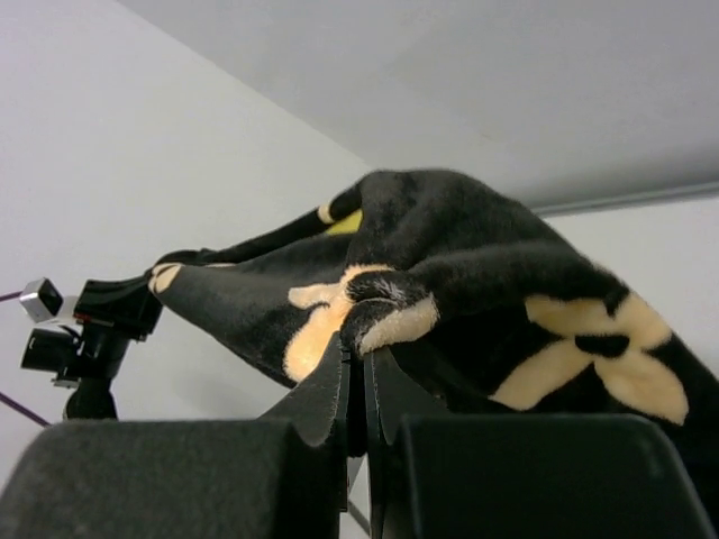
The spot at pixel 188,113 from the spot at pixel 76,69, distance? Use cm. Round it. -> roughly 19 centimetres
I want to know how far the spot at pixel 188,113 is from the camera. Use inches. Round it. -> roughly 34 inches
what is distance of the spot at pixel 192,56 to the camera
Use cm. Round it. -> roughly 86 centimetres
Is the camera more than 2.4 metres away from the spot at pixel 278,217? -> nope
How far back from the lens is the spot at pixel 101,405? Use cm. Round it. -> roughly 59 centimetres
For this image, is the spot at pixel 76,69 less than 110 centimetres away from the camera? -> yep
